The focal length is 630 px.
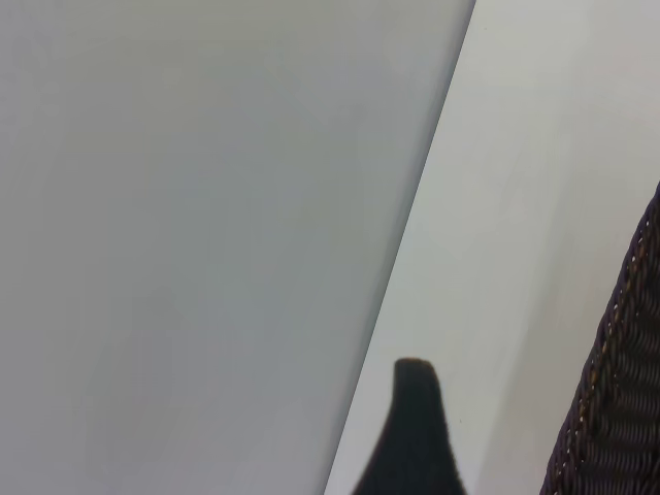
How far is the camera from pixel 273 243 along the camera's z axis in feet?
1.904

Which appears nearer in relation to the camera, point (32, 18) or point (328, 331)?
point (32, 18)

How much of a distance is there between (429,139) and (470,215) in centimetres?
11.6

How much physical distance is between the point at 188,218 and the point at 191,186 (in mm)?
27

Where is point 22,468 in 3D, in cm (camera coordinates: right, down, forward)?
(-25.0, 17.0, 50.7)

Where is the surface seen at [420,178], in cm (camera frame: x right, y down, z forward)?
(8.6, -7.9, 65.0)

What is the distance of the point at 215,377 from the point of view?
1.922ft

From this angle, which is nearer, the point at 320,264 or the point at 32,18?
the point at 32,18

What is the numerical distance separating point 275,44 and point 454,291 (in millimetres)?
265

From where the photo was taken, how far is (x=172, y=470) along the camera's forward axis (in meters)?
0.589

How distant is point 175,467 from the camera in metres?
0.590

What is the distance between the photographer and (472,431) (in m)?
0.535

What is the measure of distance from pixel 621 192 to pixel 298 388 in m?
0.357

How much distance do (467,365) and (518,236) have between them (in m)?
0.120

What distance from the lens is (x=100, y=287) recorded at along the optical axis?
1.640ft

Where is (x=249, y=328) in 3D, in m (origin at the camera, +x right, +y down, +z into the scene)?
(-0.082, 0.069, 0.591)

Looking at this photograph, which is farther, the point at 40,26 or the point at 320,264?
the point at 320,264

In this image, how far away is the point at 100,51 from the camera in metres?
0.453

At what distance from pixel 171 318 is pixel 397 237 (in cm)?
25.0

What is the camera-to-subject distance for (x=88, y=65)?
1.479 ft

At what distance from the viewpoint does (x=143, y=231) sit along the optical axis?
1.665 feet
